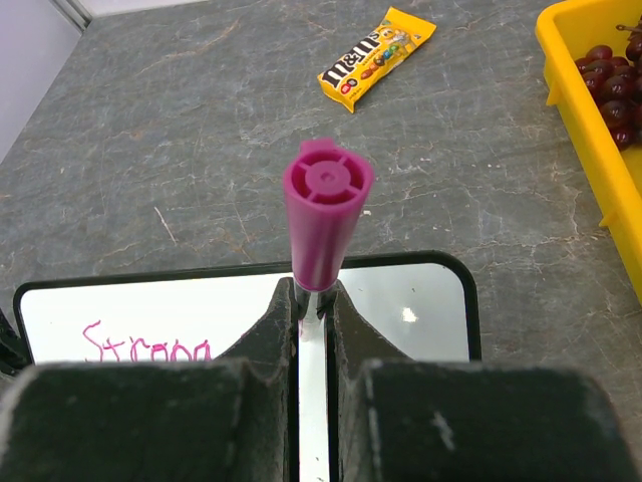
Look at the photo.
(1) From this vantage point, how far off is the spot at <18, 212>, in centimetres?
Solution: 54.2 centimetres
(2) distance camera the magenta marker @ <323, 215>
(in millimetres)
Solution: 61 millimetres
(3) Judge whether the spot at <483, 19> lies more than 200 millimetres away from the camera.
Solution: yes
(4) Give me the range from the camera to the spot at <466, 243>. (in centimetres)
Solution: 32.9 centimetres
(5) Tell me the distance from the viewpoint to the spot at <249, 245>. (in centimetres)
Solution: 39.6 centimetres
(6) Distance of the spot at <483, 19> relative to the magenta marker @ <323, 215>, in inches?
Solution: 18.6 inches
